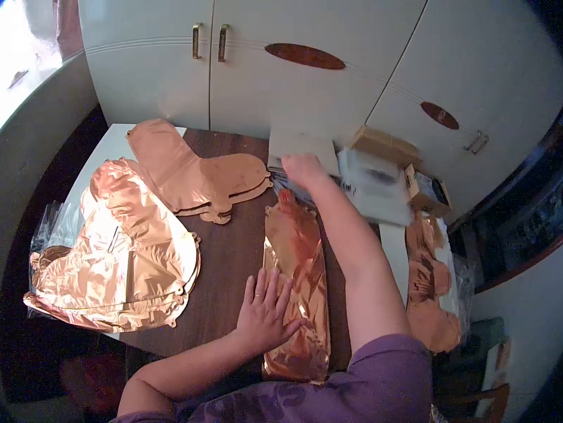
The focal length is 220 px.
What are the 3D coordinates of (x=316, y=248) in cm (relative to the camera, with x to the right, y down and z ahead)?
(7.6, 8.1, 46.0)

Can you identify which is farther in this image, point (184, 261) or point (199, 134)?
point (199, 134)

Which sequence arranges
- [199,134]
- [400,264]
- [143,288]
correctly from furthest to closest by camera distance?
[199,134] → [400,264] → [143,288]

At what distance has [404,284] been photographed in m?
0.47

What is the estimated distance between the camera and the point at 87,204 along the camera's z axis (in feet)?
1.17

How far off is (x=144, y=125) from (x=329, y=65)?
53.8cm

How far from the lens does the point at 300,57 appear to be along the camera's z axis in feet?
1.33

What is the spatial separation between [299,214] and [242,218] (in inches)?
5.09

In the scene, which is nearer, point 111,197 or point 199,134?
point 111,197

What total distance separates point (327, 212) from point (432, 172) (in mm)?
527

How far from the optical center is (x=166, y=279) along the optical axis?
1.146 ft

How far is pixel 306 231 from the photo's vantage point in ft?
1.55

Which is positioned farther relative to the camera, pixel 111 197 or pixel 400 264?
pixel 400 264

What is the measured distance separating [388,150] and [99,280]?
797 mm

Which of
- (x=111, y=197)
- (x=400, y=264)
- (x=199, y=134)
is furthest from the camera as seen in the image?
(x=199, y=134)

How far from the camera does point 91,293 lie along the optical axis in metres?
0.28

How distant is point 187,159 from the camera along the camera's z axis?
0.49m

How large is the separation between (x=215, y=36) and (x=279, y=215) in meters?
0.44

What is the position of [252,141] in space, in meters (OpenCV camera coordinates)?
(-0.080, -0.195, 0.576)

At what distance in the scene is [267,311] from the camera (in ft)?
1.16

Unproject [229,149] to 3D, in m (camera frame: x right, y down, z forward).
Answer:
(-0.135, -0.162, 0.540)

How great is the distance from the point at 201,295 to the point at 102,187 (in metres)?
0.36

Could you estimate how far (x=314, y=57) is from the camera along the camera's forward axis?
40.6cm
